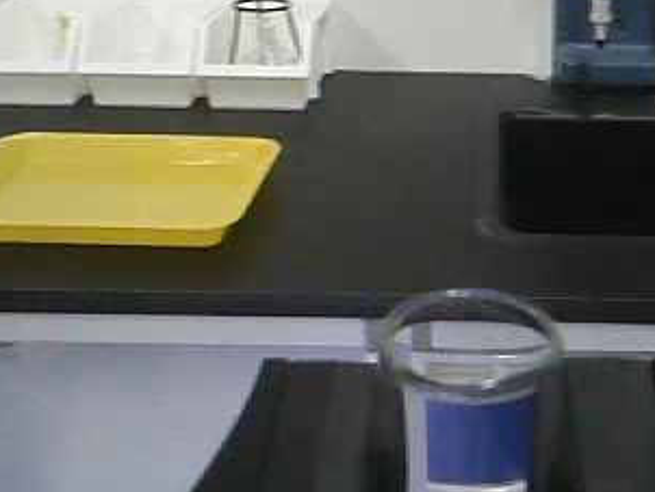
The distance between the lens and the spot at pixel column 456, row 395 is 11 cm.
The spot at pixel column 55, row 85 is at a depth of 148 cm.
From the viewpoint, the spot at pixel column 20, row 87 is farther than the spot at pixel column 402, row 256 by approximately 46 cm.
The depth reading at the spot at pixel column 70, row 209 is 117 cm.
